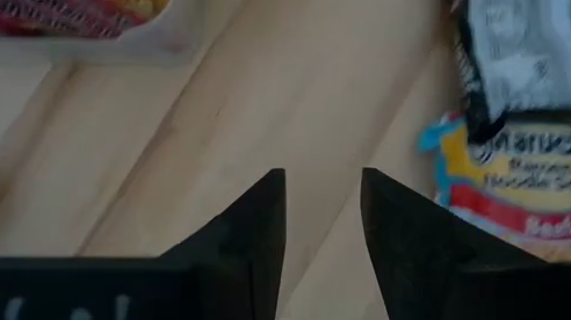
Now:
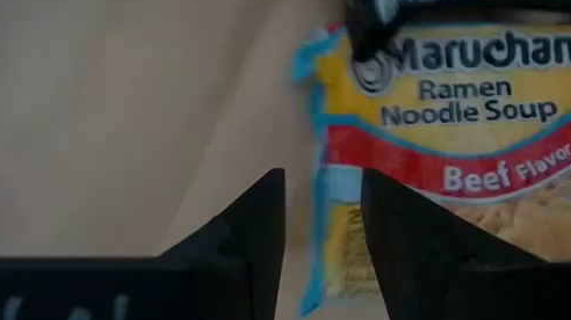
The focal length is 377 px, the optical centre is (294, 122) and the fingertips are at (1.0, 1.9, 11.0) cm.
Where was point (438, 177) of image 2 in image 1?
[522, 224]
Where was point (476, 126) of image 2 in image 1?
[549, 192]
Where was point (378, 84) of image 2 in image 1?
[483, 158]
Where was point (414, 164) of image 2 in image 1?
[507, 213]
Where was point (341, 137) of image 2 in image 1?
[458, 193]
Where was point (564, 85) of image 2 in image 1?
out of view
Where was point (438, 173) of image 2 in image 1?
[523, 221]
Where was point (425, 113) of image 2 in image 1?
[514, 180]
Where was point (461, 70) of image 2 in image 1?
[539, 153]
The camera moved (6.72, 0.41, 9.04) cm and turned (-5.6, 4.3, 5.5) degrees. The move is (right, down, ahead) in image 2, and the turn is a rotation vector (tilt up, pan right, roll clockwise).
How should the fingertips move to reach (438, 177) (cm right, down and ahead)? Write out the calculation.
In image 1: (522, 224)
Lens distortion: small
Without the rotation = (522, 224) rotated by (5.6, -4.3, -5.5) degrees = (488, 163)
Parallax in x = 488 - 438 = 50 px
Pixels from centre = 488 - 294 = 194 px
Depth = (focal length * move right - pixels from centre * move ahead) / parallax = (377 * 6.72 - 194 * 9.04) / 50 = (2533.44 - 1753.76) / 50 = 779.68 / 50 = 15.6 cm
Right of the camera = (x - centre x) * depth / focal length = (438 - 294) * 15.6 / 377 = 6.0 cm
Down from the camera = (y - centre y) * depth / focal length = (177 - 122) * 15.6 / 377 = 2.3 cm
From the fingertips = (right, down, depth) - fingertips = (6.0, 2.3, 15.6) - (1.0, 1.9, 11.0) = (5.0, 0.4, 4.6) cm
Between the fingers? no
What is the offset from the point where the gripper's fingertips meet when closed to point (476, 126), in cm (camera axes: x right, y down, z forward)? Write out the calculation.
In image 1: (549, 192)
Lens distortion: small, but the parallax is too slight for a reliable depth
Depth by eye ≈ 15.4 cm
Right of the camera = (x - centre x) * depth / focal length = (476 - 294) * 15.4 / 377 = 7.4 cm
Down from the camera = (y - centre y) * depth / focal length = (126 - 122) * 15.4 / 377 = 0.2 cm
From the fingertips = (right, down, depth) - fingertips = (7.4, 0.2, 15.4) - (1.0, 1.9, 11.0) = (6.4, -1.7, 4.4) cm
Between the fingers? no
